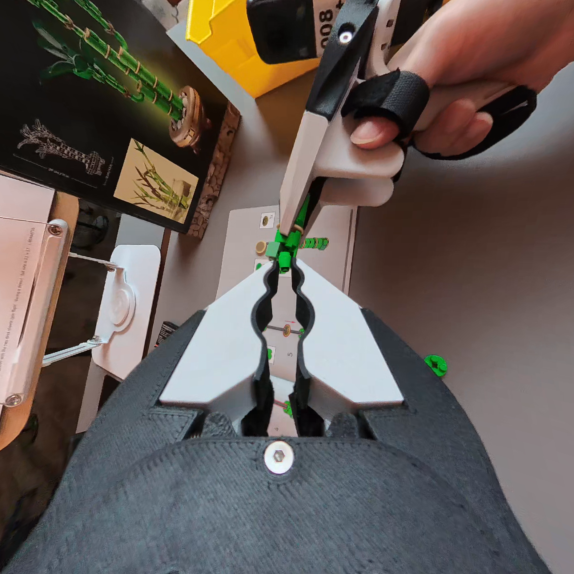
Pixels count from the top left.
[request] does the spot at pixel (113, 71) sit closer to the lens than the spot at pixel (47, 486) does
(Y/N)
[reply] Y
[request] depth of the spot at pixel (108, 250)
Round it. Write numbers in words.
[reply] Two hundred two centimetres
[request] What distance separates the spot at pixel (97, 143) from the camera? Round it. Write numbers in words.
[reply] Twenty-four centimetres
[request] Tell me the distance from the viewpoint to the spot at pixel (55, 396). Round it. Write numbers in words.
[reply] Two hundred eighteen centimetres
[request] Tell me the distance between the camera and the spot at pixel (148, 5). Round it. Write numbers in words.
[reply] Two hundred eight centimetres
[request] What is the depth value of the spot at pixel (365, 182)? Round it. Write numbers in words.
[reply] Seventeen centimetres
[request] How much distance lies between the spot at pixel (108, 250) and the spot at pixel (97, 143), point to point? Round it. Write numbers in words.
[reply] Two hundred twenty centimetres
